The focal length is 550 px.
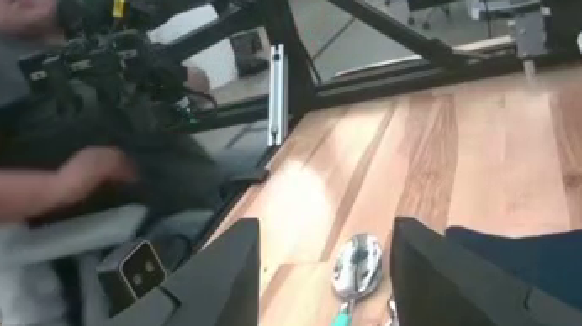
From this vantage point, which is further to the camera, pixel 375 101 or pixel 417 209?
pixel 375 101

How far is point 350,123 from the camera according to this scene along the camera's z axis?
0.720 m

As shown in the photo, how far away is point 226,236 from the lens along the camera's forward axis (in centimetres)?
9.6

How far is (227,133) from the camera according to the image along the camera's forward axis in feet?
2.769

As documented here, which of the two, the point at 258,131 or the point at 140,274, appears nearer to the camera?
the point at 140,274

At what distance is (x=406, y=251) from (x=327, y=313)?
304 millimetres

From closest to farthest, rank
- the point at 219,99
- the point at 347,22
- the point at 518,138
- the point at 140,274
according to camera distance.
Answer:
the point at 140,274 → the point at 518,138 → the point at 347,22 → the point at 219,99

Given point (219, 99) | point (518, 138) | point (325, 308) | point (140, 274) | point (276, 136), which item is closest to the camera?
point (325, 308)

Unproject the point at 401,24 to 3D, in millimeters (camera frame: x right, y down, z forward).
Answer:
(150, -189, 748)

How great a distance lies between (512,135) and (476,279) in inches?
19.98

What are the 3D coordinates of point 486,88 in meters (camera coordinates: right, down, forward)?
(0.242, -0.093, 0.683)

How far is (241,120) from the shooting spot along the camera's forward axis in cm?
85.8

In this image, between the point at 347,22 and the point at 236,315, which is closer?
the point at 236,315

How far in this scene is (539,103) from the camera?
0.594m

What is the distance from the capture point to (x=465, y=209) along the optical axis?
45.3cm

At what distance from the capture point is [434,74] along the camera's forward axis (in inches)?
29.17

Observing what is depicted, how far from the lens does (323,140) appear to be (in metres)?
0.692

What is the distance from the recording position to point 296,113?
82.5cm

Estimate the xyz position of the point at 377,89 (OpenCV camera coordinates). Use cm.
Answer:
(12.1, -10.3, 77.6)

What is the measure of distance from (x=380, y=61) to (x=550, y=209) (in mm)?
517

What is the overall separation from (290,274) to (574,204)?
0.221 m

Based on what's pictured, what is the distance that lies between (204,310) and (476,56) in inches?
28.07

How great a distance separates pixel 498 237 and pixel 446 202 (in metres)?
0.094
